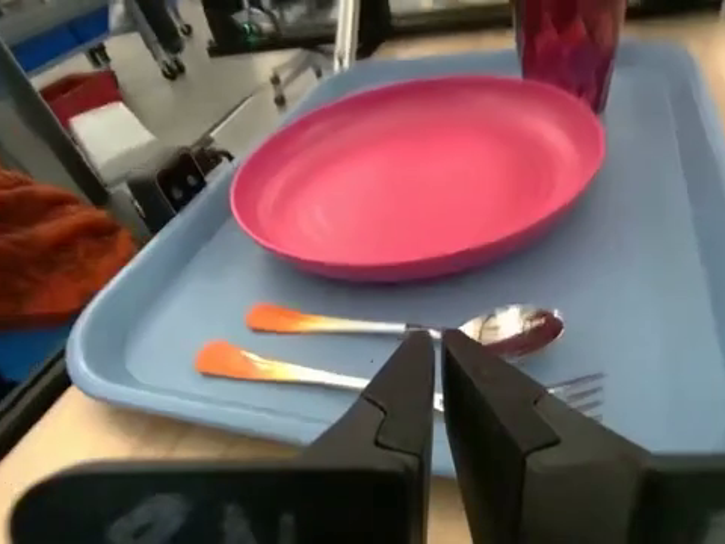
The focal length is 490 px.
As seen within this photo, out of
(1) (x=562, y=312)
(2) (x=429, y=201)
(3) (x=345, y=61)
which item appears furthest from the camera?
(3) (x=345, y=61)

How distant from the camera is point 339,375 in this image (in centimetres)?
22.6

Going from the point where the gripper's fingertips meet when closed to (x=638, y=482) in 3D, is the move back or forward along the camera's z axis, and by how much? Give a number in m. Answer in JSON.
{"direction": "back", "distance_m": 0.070}

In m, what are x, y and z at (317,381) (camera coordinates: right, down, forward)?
(-0.020, 0.050, 0.227)

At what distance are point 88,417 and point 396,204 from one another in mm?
209

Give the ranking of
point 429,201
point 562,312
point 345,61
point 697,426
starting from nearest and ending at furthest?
point 697,426 → point 562,312 → point 429,201 → point 345,61

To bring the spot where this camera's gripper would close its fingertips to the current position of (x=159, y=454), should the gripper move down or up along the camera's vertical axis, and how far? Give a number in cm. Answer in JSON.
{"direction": "down", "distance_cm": 6.2}

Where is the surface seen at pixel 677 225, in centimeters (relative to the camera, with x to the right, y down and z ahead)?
(17.5, -2.6, 25.6)

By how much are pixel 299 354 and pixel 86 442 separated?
0.345 ft

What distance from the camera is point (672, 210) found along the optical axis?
266mm

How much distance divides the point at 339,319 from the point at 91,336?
0.132m

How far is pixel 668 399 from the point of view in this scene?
182 mm

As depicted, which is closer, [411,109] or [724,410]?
[724,410]

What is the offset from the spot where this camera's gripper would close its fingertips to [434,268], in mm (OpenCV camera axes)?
(18, -21, 137)

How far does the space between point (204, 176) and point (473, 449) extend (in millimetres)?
331

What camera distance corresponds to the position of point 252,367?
0.796 ft

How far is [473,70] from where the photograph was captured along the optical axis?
492mm

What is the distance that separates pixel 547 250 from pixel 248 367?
0.552 ft

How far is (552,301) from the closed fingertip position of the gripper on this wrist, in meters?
0.144

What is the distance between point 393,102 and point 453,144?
0.271 feet

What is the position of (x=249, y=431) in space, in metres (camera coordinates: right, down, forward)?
(-0.044, 0.064, 0.198)

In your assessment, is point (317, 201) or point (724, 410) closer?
point (724, 410)

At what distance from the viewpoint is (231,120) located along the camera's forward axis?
280.8 cm

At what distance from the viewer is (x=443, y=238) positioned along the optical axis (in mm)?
285

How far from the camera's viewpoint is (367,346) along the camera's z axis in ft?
0.780

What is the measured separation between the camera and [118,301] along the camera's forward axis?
0.289 meters
